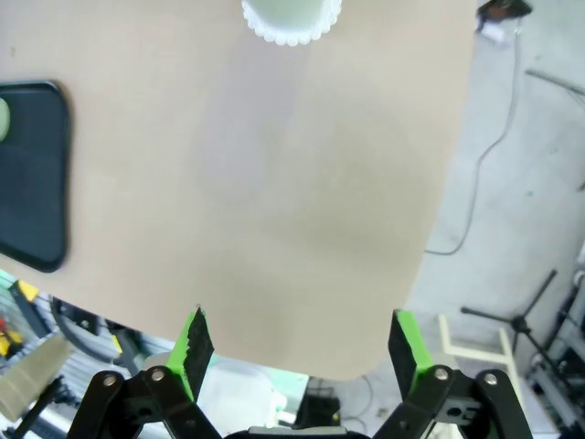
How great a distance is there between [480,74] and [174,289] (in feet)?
4.154

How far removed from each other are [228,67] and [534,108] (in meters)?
1.316

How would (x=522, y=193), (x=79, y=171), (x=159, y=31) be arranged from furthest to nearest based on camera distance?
(x=522, y=193)
(x=79, y=171)
(x=159, y=31)

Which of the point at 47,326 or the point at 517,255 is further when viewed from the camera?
the point at 517,255

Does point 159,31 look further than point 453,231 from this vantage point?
No

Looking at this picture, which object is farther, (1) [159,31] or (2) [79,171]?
(2) [79,171]

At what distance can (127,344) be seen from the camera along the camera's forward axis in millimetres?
538

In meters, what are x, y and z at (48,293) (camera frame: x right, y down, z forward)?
(-0.375, 0.097, 0.397)

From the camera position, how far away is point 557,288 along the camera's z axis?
49.67 inches

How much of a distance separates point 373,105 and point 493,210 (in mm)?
1149

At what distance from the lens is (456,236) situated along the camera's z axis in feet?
4.044

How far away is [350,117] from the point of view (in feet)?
0.993

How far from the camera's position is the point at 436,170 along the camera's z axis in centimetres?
31.0

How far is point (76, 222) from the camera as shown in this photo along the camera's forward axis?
0.358 meters

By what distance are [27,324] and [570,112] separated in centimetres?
205.8

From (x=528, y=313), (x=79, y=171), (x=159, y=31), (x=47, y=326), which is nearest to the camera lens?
(x=159, y=31)

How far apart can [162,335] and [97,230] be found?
0.158 metres

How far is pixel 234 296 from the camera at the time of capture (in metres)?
0.368

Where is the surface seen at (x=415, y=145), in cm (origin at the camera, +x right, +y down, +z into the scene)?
(11.6, -8.1, 30.5)

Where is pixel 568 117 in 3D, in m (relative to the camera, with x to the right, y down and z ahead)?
(1.171, -0.480, 1.029)

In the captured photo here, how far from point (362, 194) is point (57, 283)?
0.434 meters

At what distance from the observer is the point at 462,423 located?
0.286 ft

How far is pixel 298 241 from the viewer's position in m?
0.343
